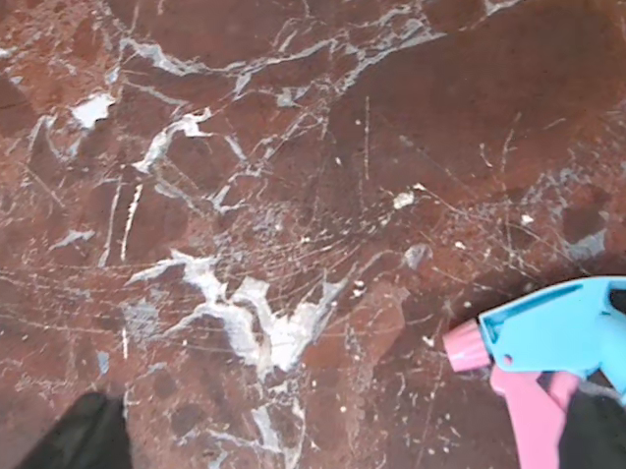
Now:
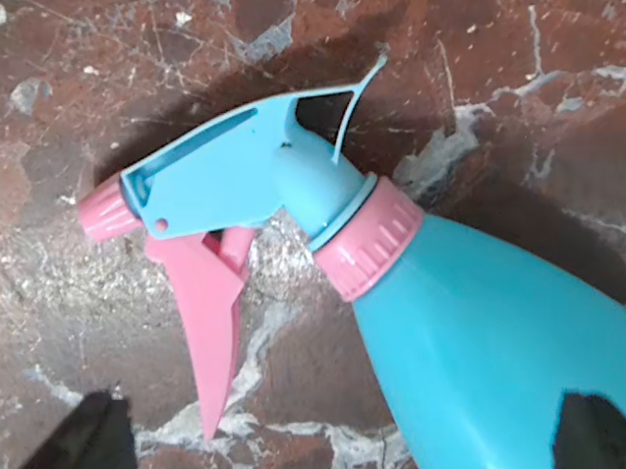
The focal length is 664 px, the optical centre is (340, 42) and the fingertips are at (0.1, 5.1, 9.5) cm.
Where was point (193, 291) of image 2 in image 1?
[527, 423]
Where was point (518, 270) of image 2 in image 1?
out of view
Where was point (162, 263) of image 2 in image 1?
[504, 393]
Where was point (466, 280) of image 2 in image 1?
out of view
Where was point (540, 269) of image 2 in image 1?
out of view
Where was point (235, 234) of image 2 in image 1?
[562, 377]
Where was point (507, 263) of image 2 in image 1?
out of view
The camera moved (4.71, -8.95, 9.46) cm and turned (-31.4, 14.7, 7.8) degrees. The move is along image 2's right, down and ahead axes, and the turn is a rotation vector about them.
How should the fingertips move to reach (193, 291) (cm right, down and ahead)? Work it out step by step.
In image 1: (527, 423)
Lens distortion: small
With the camera's turn undone = (527, 423) rotated by (31.4, -14.7, -7.8) degrees = (356, 5)
Parallax in y = 5 - 291 = -286 px
Pixels from centre = 5 - 42 = -37 px
Depth = (focal length · move down - pixels from centre · move ahead) / parallax = (664 · (-8.95) - (-37) · 9.46) / (-286) = (-5942.8 - (-350.02)) / (-286) = -5592.78 / (-286) = 19.6 cm
Right of the camera ≈ -4.3 cm
Down from the camera ≈ 6.8 cm
Offset = (right, down, depth) - fingertips = (-4.3, 6.8, 19.6) - (0.1, 5.1, 9.5) = (-4.4, 1.7, 10.1) cm
If I closed now, would that point be between the fingertips? no
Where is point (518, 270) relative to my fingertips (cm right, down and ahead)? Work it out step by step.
In image 1: out of view, so can't triangulate
Depth by eye ≈ 17.6 cm
Right of the camera ≈ 4.7 cm
Down from the camera ≈ 5.6 cm
Offset = (right, down, depth) - fingertips = (4.7, 5.6, 17.6) - (0.1, 5.1, 9.5) = (4.6, 0.5, 8.1) cm
If I closed now, would that point be between the fingertips? no
